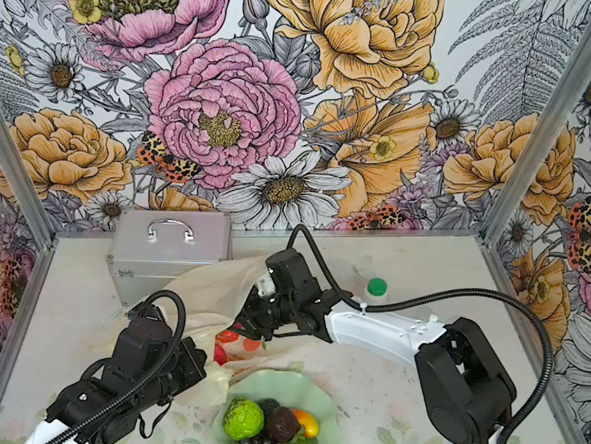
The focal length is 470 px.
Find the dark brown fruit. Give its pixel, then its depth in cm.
(283, 425), 81.0 cm
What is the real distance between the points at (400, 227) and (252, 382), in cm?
66.0
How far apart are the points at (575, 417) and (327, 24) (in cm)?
93.5
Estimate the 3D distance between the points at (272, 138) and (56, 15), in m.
0.49
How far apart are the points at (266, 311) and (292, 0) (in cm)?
57.5
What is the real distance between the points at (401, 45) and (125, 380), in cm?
81.5
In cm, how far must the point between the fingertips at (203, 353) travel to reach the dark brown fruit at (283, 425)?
18.9
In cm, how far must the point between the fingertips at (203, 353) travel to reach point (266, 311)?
13.1
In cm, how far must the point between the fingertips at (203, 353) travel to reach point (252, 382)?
16.7
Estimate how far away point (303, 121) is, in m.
1.04
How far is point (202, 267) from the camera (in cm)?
97.2
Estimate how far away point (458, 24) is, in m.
0.89
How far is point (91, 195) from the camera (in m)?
1.20
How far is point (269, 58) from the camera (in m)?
0.94
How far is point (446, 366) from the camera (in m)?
0.54
